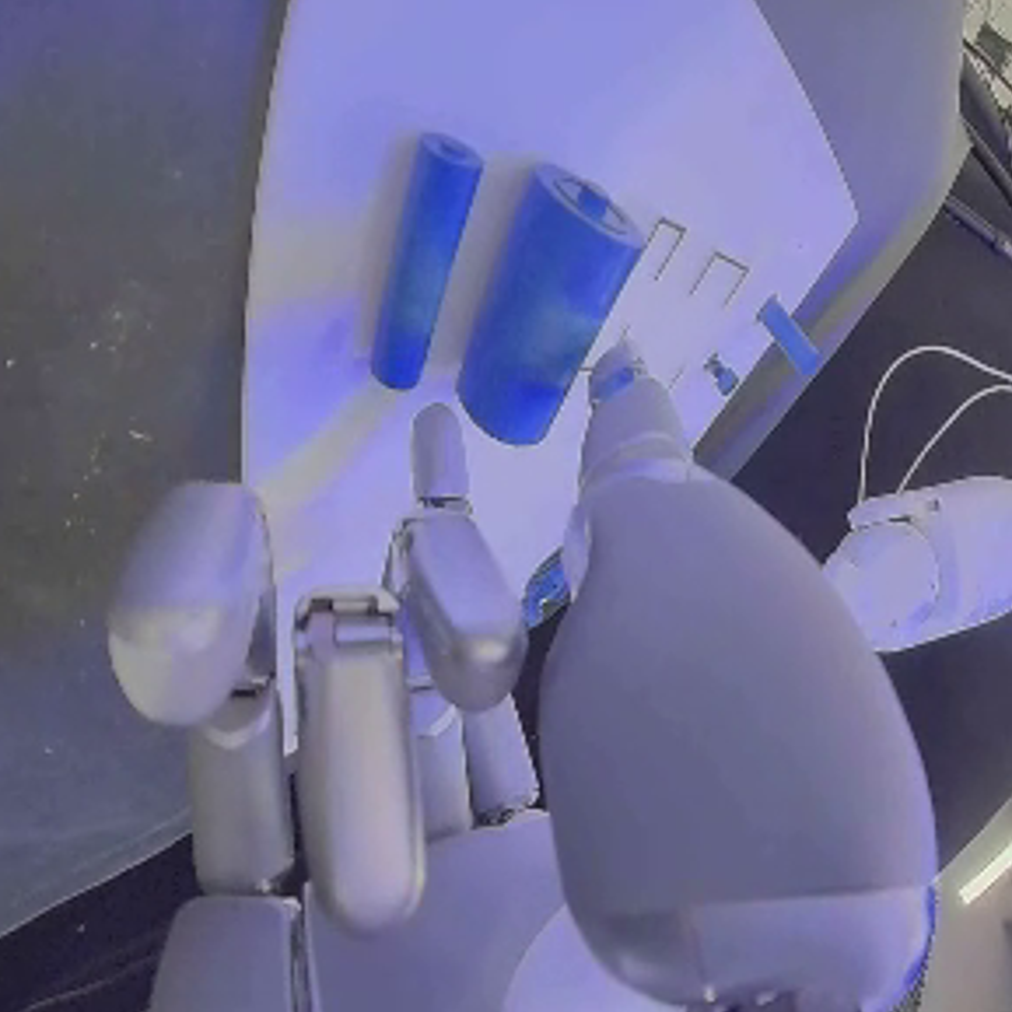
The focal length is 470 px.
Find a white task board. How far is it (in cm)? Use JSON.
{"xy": [565, 36], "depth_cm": 8.4}
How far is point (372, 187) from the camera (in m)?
0.087
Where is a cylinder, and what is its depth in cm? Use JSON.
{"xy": [565, 260], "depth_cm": 10.6}
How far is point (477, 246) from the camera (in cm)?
11.7
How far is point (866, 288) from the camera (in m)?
0.501
